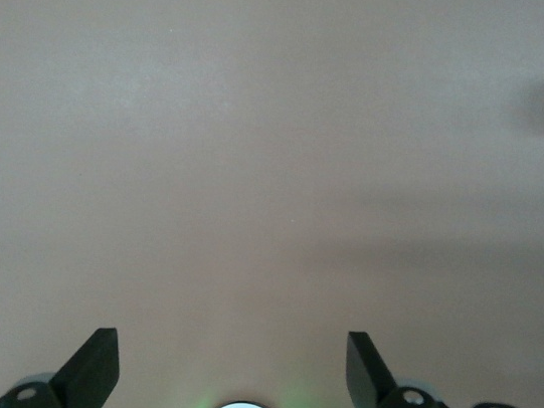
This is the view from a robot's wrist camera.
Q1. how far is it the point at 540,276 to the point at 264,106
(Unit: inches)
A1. 21.0 inches

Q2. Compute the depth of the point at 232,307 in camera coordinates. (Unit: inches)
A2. 26.4 inches

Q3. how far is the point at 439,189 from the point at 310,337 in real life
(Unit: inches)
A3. 13.0 inches

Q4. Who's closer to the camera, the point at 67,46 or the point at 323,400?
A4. the point at 67,46

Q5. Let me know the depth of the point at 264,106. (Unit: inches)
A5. 23.9 inches

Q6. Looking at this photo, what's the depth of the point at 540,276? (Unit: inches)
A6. 25.8 inches

